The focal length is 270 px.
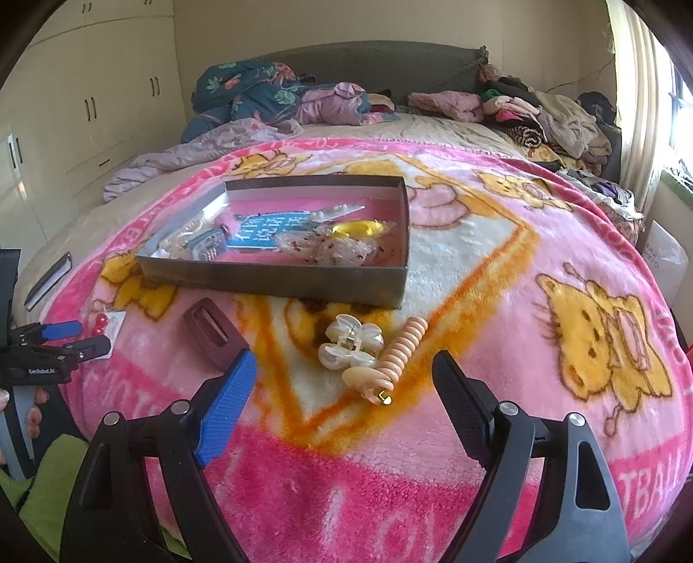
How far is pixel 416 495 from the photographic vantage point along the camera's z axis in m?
0.116

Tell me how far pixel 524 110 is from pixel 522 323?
62.82 inches

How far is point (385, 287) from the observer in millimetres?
207

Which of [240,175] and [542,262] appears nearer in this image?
[542,262]

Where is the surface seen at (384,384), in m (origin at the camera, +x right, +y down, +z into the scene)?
(0.026, 0.064, 0.160)

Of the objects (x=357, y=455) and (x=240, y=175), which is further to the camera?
(x=240, y=175)

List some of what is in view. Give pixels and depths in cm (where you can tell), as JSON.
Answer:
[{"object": "dark notebook", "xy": [49, 282]}, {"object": "fleecy pink blanket", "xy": [498, 269], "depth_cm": 24.3}, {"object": "peach spiral hair tie", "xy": [400, 349]}, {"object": "blue card", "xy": [268, 230]}, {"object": "dark shallow box", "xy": [276, 274], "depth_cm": 21.4}]

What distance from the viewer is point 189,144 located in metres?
0.914

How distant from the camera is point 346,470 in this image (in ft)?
0.433

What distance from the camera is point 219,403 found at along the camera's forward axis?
0.075m

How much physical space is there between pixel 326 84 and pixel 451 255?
133.5cm

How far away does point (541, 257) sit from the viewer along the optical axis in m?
0.261

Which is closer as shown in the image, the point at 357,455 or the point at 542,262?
the point at 357,455

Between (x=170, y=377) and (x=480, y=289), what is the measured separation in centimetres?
28.7

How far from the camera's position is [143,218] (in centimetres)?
42.0

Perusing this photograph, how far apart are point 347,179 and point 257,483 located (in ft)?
1.251

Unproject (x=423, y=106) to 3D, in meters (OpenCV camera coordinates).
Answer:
(0.511, -1.145, 1.377)

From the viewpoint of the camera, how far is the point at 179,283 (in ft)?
0.832
